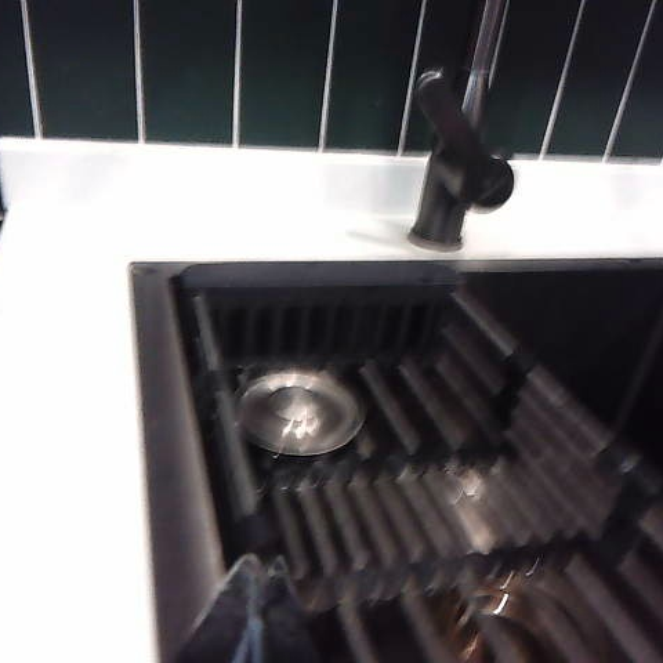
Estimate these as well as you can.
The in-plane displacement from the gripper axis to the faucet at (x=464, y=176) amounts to 4.2 inches to the right and 1.6 inches down.
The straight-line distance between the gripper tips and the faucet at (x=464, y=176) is 15.9 inches.
